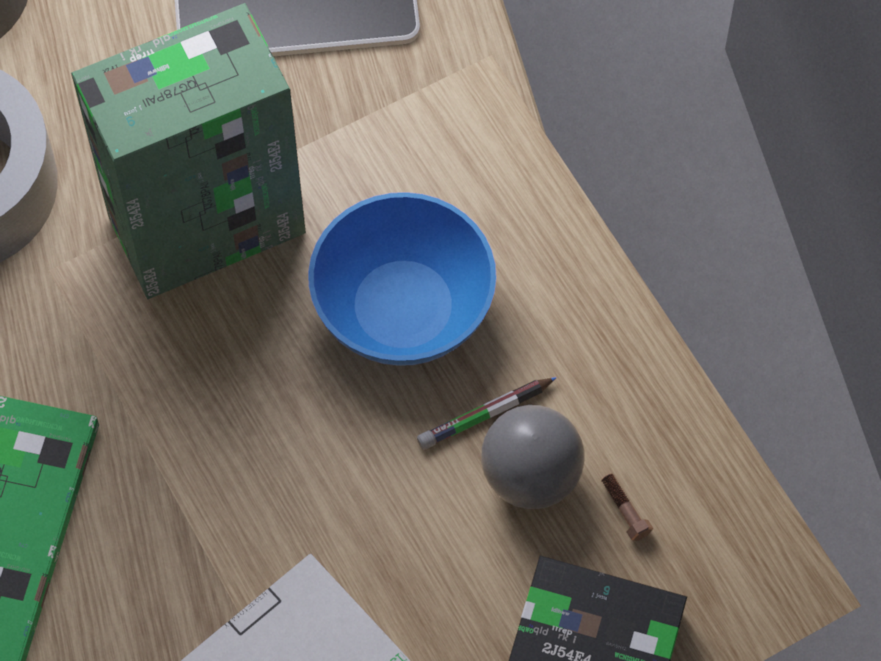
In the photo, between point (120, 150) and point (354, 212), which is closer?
point (120, 150)

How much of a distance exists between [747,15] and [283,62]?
0.92 meters

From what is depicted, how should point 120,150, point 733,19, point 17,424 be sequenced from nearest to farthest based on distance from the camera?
1. point 120,150
2. point 17,424
3. point 733,19

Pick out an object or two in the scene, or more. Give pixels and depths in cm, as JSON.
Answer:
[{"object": "pencil", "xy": [483, 413], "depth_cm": 139.3}, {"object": "bowl", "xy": [401, 277], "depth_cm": 143.4}]

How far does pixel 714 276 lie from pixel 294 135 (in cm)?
104.3

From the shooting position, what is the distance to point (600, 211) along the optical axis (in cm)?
236.2

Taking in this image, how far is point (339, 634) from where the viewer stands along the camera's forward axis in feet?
4.38

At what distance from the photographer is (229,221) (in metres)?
1.40

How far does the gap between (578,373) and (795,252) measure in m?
0.97

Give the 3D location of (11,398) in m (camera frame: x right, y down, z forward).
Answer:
(-0.240, 0.038, 1.393)

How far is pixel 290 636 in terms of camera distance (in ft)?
4.38

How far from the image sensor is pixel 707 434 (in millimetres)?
1396

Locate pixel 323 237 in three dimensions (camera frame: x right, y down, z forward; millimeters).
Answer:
(-66, -52, 1403)

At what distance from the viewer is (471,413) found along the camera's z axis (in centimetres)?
139.3

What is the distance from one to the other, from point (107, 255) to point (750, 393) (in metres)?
0.97

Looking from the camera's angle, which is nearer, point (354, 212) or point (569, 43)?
point (354, 212)

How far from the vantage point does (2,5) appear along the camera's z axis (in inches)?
58.53

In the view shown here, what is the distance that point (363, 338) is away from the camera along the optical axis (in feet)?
4.64
